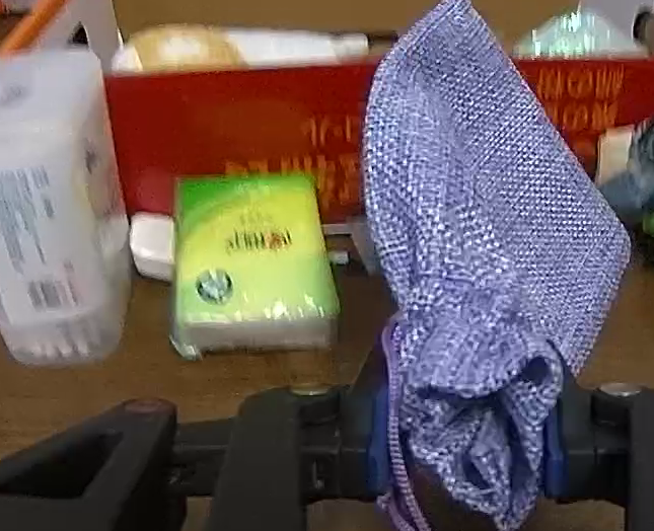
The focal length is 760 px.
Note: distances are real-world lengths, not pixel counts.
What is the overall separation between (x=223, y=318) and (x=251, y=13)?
295 millimetres

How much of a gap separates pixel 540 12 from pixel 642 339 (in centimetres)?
31.2

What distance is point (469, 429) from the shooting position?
0.12 m

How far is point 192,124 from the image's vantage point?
0.26 metres

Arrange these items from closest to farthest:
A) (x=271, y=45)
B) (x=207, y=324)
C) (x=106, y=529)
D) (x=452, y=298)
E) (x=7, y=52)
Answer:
(x=106, y=529)
(x=452, y=298)
(x=207, y=324)
(x=7, y=52)
(x=271, y=45)

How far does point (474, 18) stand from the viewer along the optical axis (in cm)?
19.3

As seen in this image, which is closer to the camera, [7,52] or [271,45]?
[7,52]

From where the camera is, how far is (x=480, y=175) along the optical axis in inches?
7.22

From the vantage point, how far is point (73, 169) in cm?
20.4

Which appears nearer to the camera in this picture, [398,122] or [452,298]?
[452,298]

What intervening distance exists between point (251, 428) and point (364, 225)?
0.613 ft

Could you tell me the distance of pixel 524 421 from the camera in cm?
12.2

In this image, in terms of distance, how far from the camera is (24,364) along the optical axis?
9.20 inches

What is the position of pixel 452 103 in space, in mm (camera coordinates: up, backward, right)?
(40, -183, 31)

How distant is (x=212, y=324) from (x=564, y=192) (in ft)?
0.35

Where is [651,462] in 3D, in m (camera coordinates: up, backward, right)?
(-0.024, -0.080, 0.037)

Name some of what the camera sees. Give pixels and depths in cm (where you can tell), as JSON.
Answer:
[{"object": "clear swab container", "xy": [37, 202]}, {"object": "iridescent bag", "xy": [574, 34], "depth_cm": 32.9}, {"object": "purple drawstring pouch", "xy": [483, 222]}, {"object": "green tissue pack", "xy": [249, 252], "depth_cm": 23.9}, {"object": "yellow-and-white plush", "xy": [209, 50]}]

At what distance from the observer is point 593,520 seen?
0.581 ft
